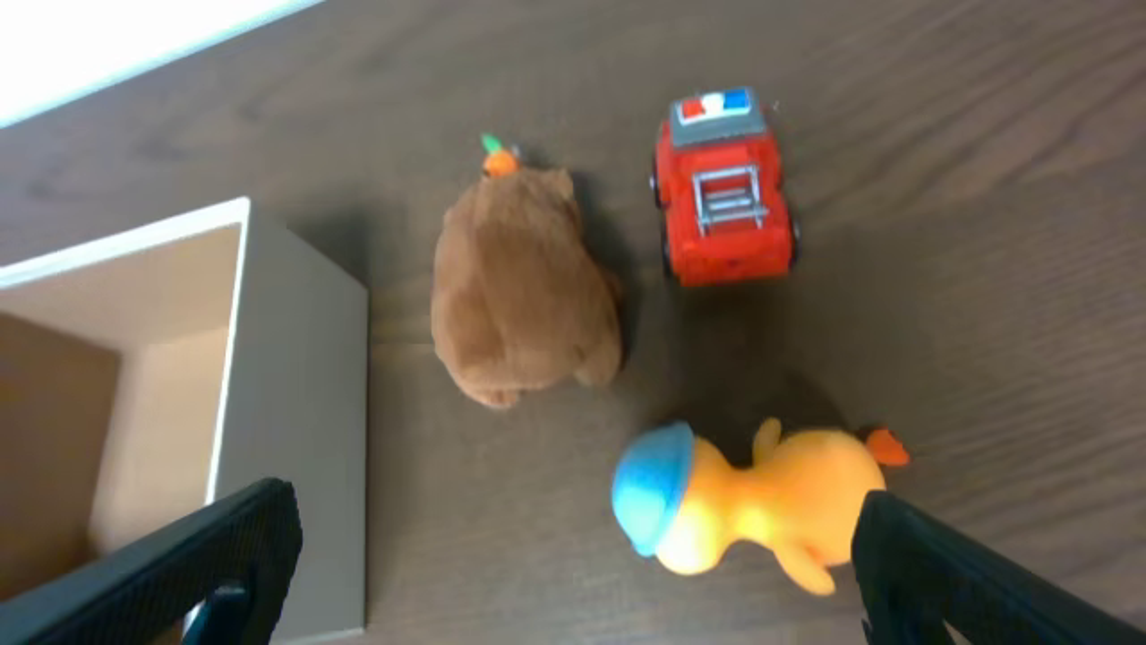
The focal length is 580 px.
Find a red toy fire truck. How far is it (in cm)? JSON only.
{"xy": [729, 232], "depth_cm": 24.8}
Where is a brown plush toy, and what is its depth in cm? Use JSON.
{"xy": [523, 307], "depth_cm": 23.9}
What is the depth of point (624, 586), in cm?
25.5
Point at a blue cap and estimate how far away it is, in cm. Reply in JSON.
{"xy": [654, 468], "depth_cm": 22.5}
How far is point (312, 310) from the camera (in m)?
0.292
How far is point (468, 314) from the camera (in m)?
0.242
